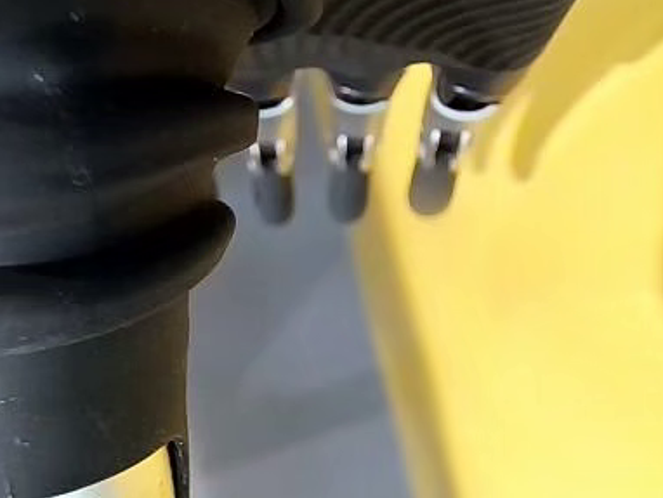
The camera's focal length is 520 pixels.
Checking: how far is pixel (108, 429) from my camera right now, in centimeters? Roughly 7.3 centimeters from the viewpoint.
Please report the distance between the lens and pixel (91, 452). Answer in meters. I'd say 0.072 meters.
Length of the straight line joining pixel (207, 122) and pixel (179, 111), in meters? 0.005 meters or so.
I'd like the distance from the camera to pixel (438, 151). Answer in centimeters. Somewhere near 16.6 centimeters.
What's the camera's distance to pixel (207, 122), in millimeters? I'd say 63 millimeters.
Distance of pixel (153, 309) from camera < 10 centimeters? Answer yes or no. Yes
